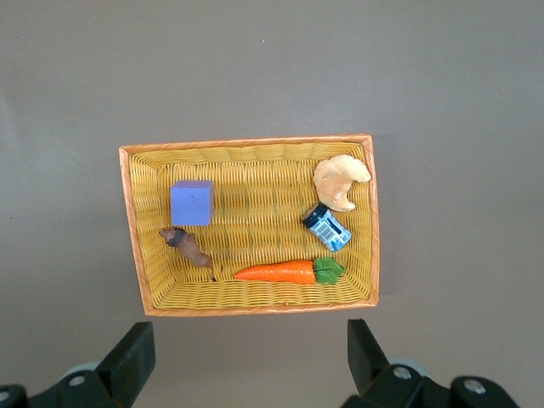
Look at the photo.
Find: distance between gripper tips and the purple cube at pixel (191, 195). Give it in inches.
About 14.8 inches.
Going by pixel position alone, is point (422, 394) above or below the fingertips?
Below.
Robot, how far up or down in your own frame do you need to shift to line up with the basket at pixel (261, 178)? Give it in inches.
2.3 inches up.
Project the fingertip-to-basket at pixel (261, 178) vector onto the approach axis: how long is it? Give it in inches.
About 16.4 inches.
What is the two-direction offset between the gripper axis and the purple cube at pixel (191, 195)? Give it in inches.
4.5 inches left, then 1.3 inches up.
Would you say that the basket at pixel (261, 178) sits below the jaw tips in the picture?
No.
